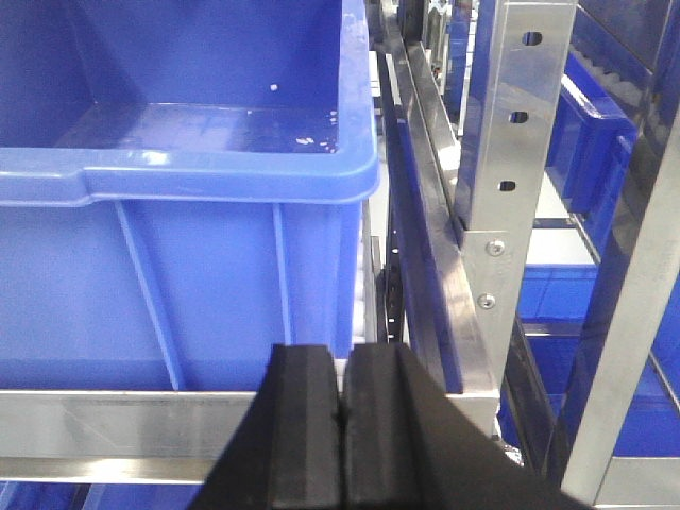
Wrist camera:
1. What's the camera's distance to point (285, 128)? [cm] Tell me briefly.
Measured from the camera, point (285, 128) is 61.4 cm away.
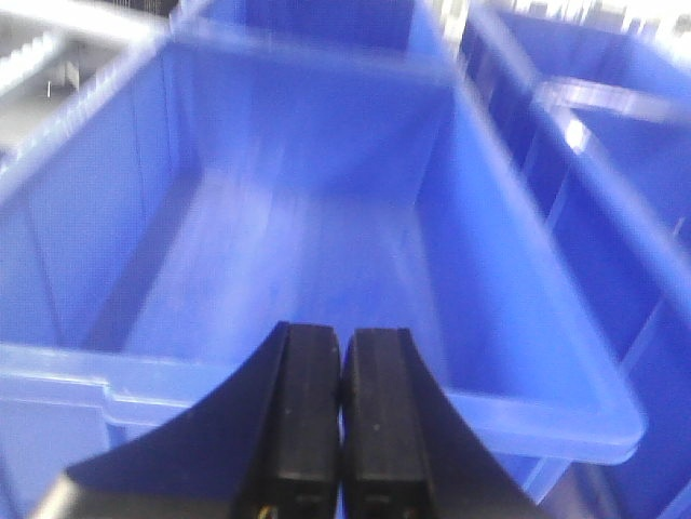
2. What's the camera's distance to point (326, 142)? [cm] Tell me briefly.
Measured from the camera, point (326, 142) is 65.4 cm away.
